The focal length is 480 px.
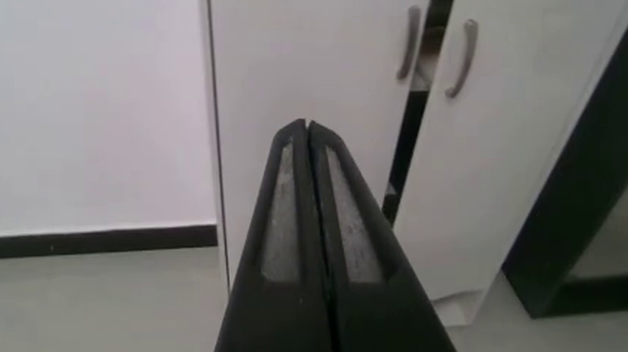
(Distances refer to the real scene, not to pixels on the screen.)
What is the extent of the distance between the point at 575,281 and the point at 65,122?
0.987m

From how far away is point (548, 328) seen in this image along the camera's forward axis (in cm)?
103.3

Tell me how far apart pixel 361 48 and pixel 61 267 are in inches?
32.96

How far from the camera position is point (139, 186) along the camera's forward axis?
93.5cm

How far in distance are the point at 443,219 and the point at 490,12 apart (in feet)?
1.090

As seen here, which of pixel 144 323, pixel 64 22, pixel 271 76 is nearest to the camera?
pixel 271 76

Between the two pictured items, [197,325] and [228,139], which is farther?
[197,325]

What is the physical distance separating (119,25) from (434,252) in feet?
2.067

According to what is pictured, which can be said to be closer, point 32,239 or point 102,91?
point 102,91

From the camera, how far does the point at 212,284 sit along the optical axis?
39.66 inches

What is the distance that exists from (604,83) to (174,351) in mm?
879

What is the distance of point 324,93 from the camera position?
1.849ft

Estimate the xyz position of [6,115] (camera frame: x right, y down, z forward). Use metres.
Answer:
(-0.538, -0.106, 0.778)

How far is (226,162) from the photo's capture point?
1.961 feet

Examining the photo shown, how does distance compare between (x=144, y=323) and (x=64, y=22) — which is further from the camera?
(x=144, y=323)

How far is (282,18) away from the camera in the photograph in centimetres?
48.8

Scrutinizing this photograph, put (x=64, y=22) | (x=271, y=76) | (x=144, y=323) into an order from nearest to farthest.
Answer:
(x=271, y=76), (x=64, y=22), (x=144, y=323)

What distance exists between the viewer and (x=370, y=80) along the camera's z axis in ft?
1.855

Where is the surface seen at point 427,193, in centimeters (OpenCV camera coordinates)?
(16.3, 2.5, 71.3)

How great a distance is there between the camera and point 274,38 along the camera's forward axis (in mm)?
501

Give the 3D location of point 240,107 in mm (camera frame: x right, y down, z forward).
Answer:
(-87, -80, 549)

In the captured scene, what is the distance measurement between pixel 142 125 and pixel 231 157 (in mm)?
332

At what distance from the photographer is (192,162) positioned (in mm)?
920
